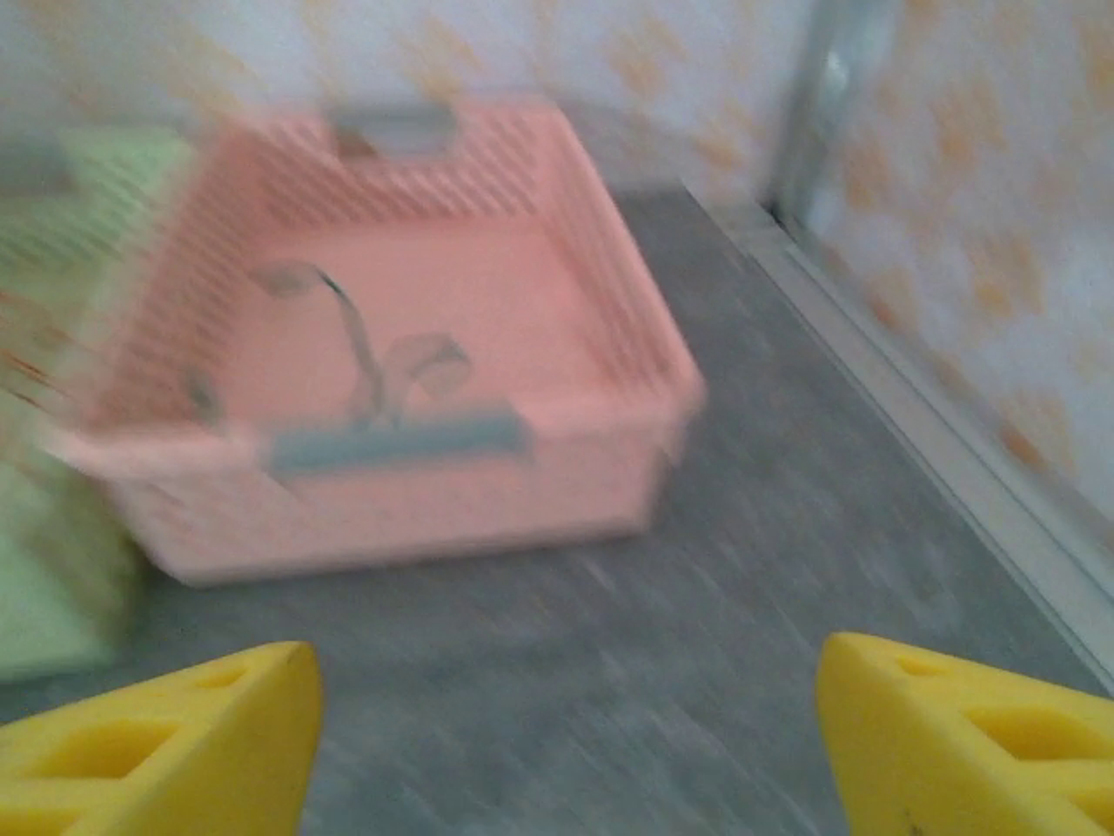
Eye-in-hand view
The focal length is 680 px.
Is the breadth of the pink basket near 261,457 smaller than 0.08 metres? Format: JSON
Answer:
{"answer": false}
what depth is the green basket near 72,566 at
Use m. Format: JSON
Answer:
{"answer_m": 0.215}
